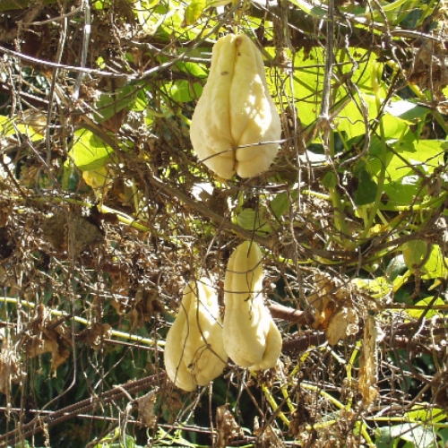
Estimate the distance between the camera and the withered leaf at (368, 364).
[1] 1141 mm
[2] 1744 mm
1
Check: the pale yellow gourd at (236, 113) nearer than 600 mm to camera?
[1] Yes
[2] No
2
The withered leaf at (368, 364) from the pale yellow gourd at (236, 113), distance?
[1] 371 mm
[2] 244 mm
1
